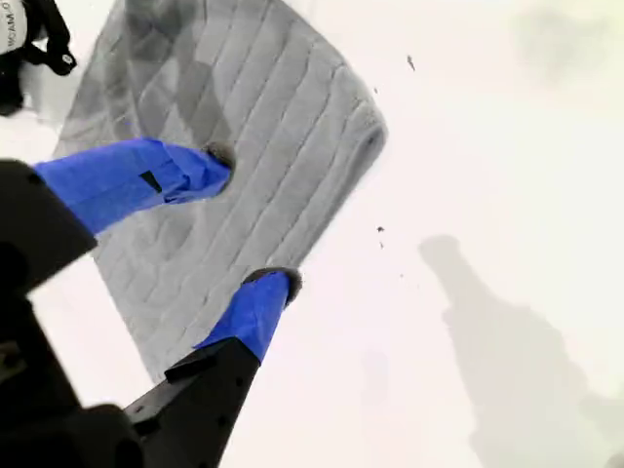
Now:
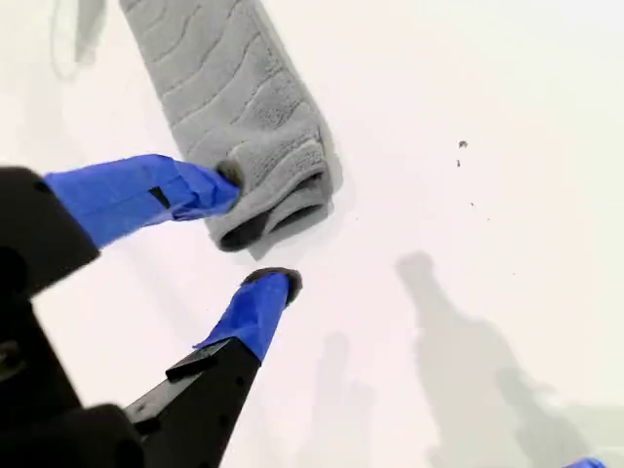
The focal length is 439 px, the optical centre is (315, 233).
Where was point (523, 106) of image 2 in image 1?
[439, 206]
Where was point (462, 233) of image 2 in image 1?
[421, 319]
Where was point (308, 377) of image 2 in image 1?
out of view
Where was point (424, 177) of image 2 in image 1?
[377, 276]
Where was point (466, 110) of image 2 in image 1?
[396, 216]
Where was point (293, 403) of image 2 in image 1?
out of view
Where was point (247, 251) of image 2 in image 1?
hidden
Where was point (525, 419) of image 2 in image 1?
out of view
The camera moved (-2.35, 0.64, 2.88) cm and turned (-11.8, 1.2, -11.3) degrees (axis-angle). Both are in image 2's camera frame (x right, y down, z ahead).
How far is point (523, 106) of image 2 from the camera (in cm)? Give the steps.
In image 1: (439, 206)
Lens distortion: small
With the camera's turn undone = (439, 206) rotated by (11.8, -1.2, 11.3) degrees = (445, 139)
Parallax in x = 445 − 523 = -78 px
Pixels from centre = 445 − 315 = 130 px
Depth = (focal length × move right − pixels from centre × move ahead) ÷ parallax = (439 × (-2.35) − 130 × 2.88) ÷ (-78) = (-1031.65 − 374.4) ÷ (-78) = -1406.05 ÷ (-78) = 18.0 cm
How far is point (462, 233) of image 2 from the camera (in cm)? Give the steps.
In image 1: (421, 319)
Lens distortion: small
With the camera's turn undone = (421, 319) rotated by (11.8, -1.2, 11.3) degrees = (399, 245)
Parallax in x = 399 − 462 = -63 px
Pixels from centre = 399 − 315 = 84 px
Depth = (focal length × move right − pixels from centre × move ahead) ÷ parallax = (439 × (-2.35) − 84 × 2.88) ÷ (-63) = (-1031.65 − 241.92) ÷ (-63) = -1273.57 ÷ (-63) = 20.2 cm
